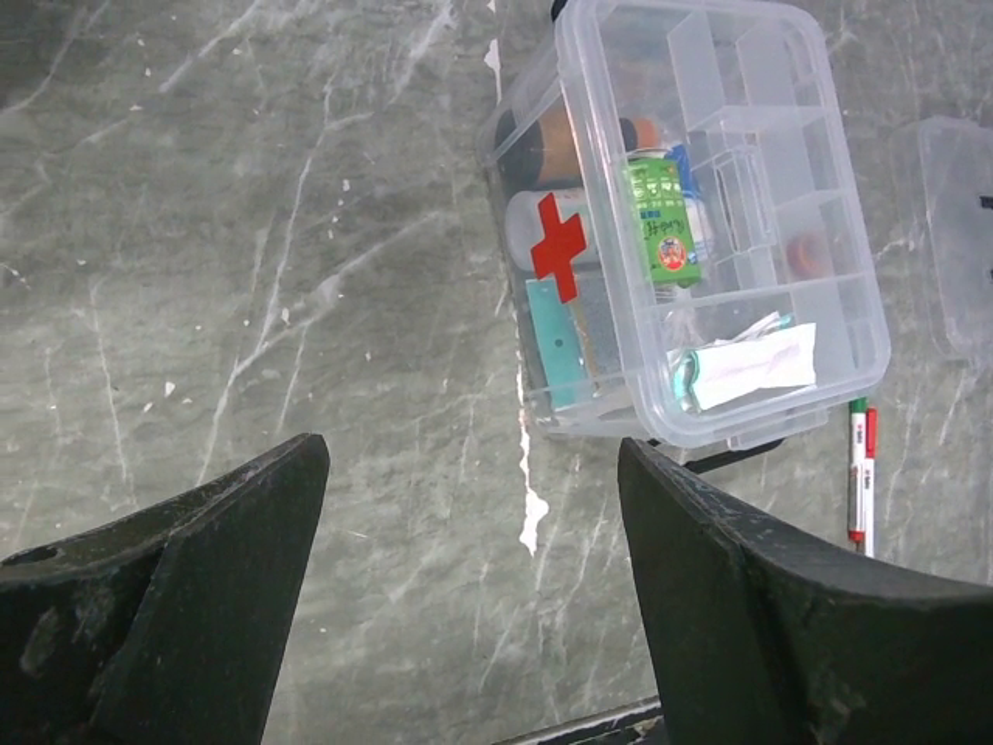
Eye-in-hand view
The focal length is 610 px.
Input: Would the green packet @ (660, 202) be on the right or left hand side of a person looking over the camera's shoulder?
Output: right
Input: If the camera image were mistakenly flipped horizontally, would the green packet @ (660, 202) appear to the right or left of the gripper?
Output: left
